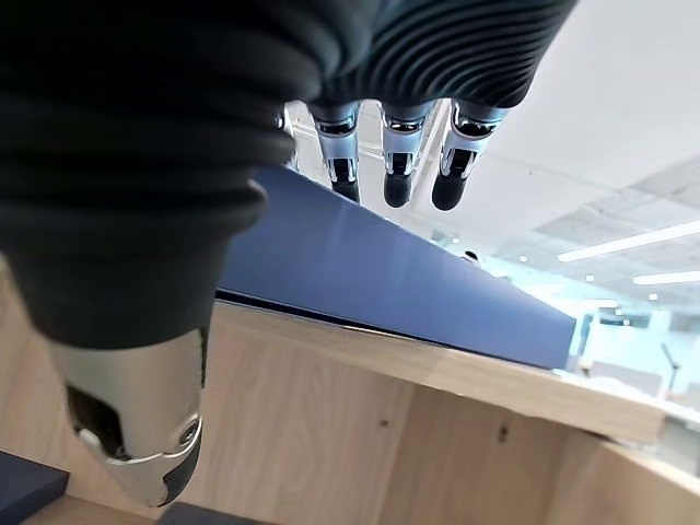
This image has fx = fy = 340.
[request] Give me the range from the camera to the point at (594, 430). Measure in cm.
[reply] 18.3 cm
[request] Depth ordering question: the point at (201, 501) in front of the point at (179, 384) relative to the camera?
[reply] No
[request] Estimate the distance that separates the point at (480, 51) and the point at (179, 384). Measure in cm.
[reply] 10.1 cm
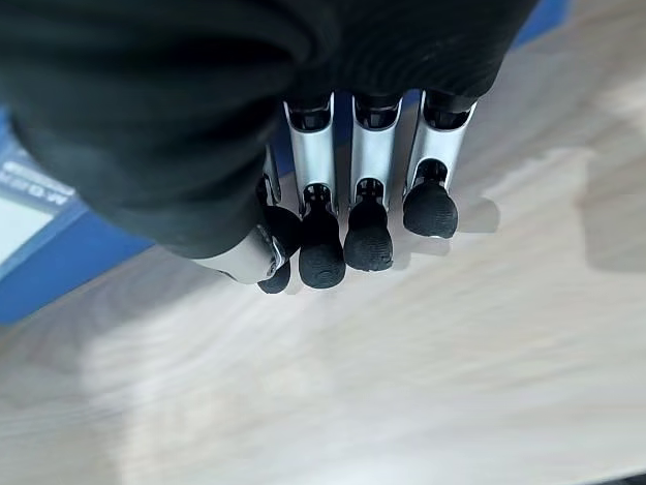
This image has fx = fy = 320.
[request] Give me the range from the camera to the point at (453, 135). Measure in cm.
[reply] 11.7 cm
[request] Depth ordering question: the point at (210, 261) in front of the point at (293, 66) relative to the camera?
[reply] No
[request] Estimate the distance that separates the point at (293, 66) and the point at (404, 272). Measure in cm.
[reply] 11.0 cm
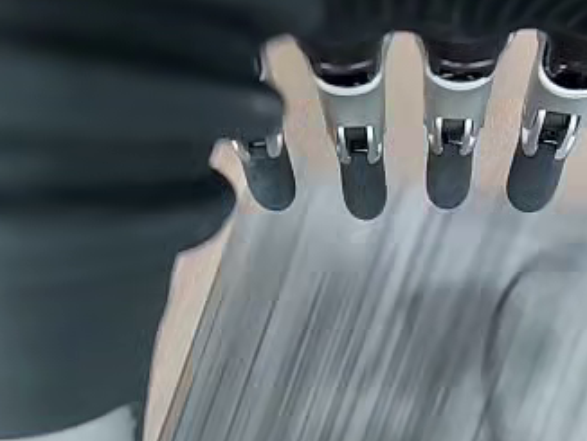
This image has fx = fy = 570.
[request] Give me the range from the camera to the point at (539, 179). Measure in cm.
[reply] 16.7 cm
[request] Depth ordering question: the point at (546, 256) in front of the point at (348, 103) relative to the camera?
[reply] No
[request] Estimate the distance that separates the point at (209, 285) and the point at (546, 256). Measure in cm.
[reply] 35.9 cm
